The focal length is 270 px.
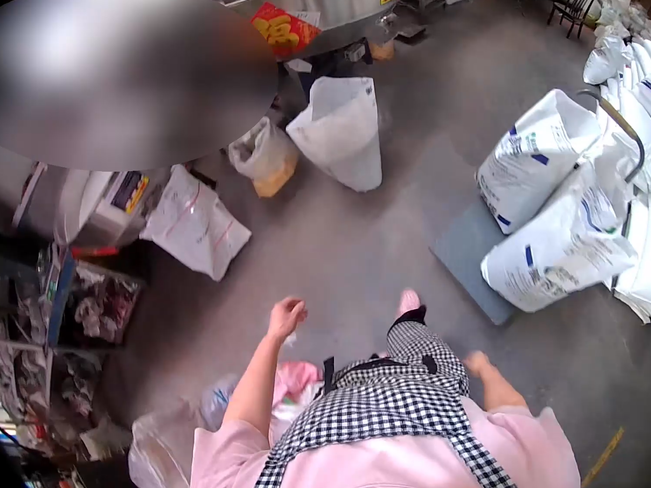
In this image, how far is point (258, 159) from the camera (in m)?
1.371

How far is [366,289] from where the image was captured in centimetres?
135.5

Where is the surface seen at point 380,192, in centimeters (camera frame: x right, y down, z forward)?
(30.6, -29.1, 146.6)

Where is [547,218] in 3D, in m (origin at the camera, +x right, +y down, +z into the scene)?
(0.731, -0.093, 0.660)

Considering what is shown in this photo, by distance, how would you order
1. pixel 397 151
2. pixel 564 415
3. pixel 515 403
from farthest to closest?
pixel 397 151
pixel 564 415
pixel 515 403

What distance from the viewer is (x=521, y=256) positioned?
0.774 meters

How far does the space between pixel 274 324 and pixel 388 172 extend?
4.203ft

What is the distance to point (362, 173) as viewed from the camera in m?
1.282

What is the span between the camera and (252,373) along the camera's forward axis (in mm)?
434

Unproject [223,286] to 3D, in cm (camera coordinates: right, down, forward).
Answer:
(-65.6, 26.3, 160.7)

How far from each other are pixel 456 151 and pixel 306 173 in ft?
3.146

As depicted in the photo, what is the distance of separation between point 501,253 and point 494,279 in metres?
0.127

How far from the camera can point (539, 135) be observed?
711mm

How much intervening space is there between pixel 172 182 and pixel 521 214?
162.7cm

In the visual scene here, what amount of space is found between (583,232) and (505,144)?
0.561 m

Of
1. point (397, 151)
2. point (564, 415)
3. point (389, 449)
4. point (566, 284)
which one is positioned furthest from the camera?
point (397, 151)

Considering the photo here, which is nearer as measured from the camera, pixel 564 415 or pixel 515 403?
pixel 515 403

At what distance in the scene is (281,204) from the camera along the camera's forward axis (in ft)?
5.366

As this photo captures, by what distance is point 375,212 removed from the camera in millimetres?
1408

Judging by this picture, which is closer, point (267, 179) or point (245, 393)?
point (245, 393)

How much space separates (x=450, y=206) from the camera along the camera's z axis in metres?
1.274

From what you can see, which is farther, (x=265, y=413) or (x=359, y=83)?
(x=359, y=83)

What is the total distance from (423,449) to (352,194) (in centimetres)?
137.7
